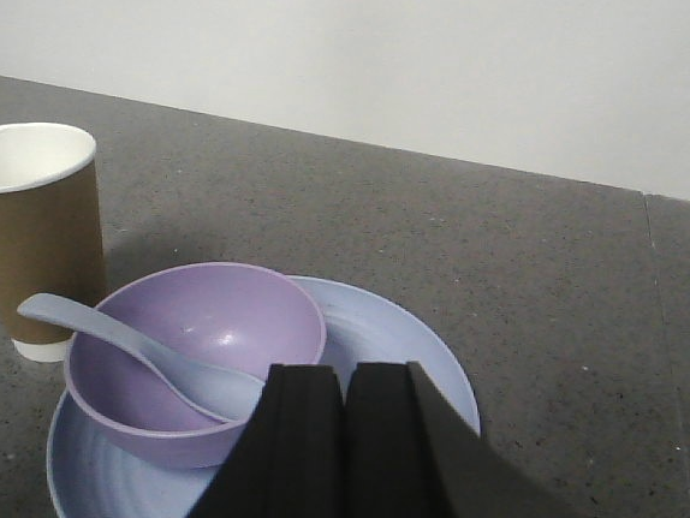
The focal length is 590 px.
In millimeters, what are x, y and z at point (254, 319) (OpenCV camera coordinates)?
(-57, 38, 374)

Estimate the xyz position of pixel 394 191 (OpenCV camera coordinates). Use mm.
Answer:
(50, -68, 599)

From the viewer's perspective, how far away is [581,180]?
0.633 metres

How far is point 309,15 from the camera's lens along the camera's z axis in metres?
0.643

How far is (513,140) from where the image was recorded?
0.636m

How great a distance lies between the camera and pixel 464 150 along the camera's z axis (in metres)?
0.661

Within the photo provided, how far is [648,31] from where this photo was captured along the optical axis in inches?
21.48

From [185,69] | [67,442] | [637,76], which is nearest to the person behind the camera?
[67,442]

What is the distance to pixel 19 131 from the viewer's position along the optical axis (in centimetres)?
37.2

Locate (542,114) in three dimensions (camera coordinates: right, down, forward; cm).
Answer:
(20.2, -14.8, 61.2)

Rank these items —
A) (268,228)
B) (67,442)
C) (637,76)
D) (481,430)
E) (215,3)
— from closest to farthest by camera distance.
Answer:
(67,442)
(481,430)
(268,228)
(637,76)
(215,3)

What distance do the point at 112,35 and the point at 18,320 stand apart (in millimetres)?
508

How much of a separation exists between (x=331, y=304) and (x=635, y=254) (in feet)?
0.929

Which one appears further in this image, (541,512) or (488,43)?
(488,43)

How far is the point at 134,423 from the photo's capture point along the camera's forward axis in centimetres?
31.7

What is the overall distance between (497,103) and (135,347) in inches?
17.96

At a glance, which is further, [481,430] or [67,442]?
[481,430]

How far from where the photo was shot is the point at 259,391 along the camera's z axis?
1.147 ft

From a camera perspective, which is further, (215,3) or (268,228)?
(215,3)

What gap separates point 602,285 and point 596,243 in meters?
0.066

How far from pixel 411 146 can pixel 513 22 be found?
0.167 metres

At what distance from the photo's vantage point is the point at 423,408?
0.094 meters

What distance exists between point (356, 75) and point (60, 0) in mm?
394
